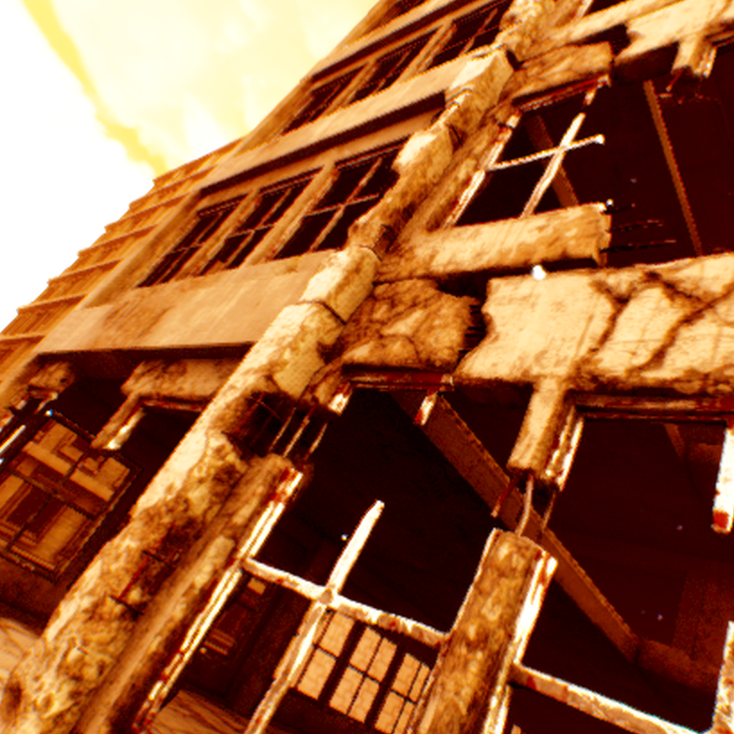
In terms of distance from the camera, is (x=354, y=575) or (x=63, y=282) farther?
(x=63, y=282)

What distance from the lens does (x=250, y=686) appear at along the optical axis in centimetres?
864

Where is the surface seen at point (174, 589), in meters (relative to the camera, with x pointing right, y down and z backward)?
(-0.86, 1.02, -2.74)

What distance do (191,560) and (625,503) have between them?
9356 mm

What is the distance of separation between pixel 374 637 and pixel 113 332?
56.8 metres

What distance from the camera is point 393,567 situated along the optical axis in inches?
357

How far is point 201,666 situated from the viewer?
8.36 metres

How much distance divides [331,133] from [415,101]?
1269 millimetres

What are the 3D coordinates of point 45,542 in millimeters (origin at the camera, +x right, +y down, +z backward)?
(-11363, 6305, -22112)

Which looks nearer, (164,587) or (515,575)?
(515,575)

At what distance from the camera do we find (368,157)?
18.4ft

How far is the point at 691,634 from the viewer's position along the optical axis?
9685 millimetres

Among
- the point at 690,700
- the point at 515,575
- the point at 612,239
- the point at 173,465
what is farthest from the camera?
the point at 612,239

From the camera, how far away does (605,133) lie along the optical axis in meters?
7.98

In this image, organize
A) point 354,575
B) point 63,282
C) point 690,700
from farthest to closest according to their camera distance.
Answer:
point 63,282, point 354,575, point 690,700

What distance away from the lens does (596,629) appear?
6.43 m

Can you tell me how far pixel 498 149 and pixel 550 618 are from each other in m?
5.74

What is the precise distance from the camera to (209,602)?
266cm

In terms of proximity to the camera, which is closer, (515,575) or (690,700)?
(515,575)

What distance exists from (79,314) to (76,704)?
5472 millimetres

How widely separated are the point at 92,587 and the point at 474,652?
193 cm

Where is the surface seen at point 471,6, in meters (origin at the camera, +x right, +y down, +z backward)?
(1.36, -4.61, -7.21)

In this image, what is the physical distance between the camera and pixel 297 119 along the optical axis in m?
9.05
